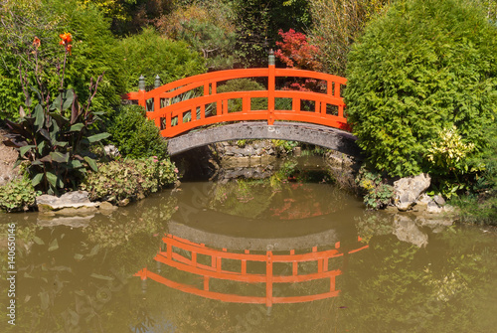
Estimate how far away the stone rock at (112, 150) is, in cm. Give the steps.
Endpoints: (103, 151), (119, 151)
Physical span ~ 27.8 cm
Apparent span = 119 - 103 = 16 px
Focal length ~ 530 px
Depth = focal length * physical span / apparent span = 530 * 27.8 / 16 = 920.9 cm
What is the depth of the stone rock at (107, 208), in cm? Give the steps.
Endpoints: (98, 208), (117, 208)
Physical span ~ 32.3 cm
Apparent span = 117 - 98 = 19 px
Depth = focal length * physical span / apparent span = 530 * 32.3 / 19 = 901.0 cm
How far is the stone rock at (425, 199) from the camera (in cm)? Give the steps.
Endpoints: (416, 200), (432, 200)
Physical span ~ 27.4 cm
Apparent span = 432 - 416 = 16 px
Depth = focal length * physical span / apparent span = 530 * 27.4 / 16 = 907.6 cm
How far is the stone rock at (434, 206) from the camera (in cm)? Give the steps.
Endpoints: (426, 208), (442, 208)
Physical span ~ 27.0 cm
Apparent span = 442 - 426 = 16 px
Depth = focal length * physical span / apparent span = 530 * 27.0 / 16 = 894.4 cm
